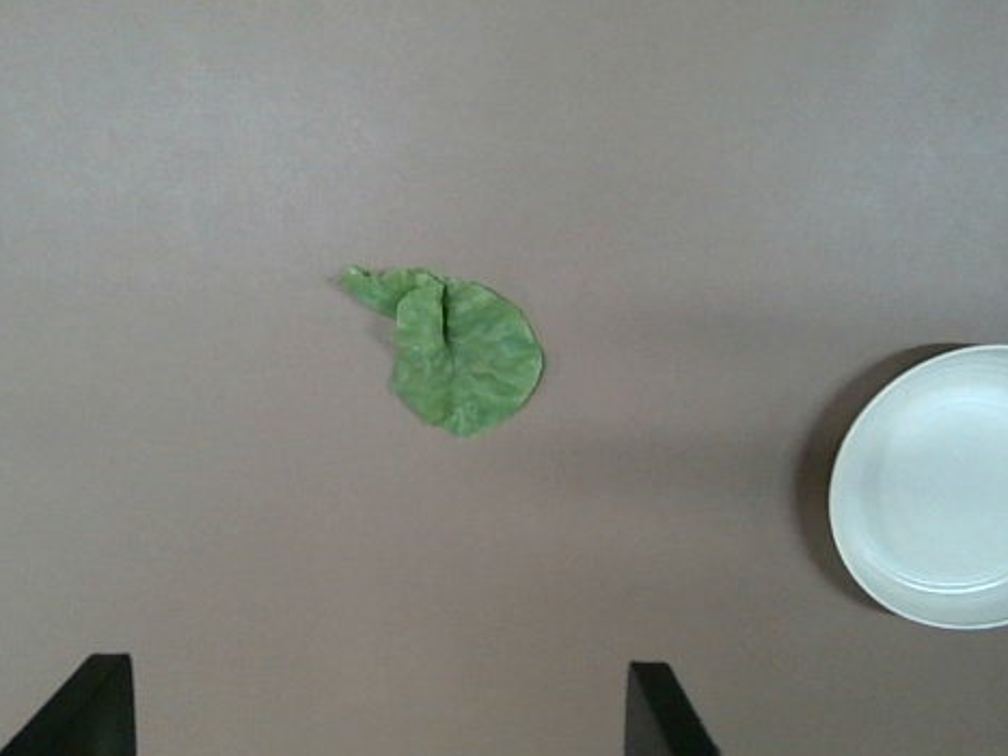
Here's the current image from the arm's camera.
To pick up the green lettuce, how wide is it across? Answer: Maybe 9.2 cm.
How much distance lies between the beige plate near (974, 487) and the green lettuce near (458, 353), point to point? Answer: Close to 36.3 cm.
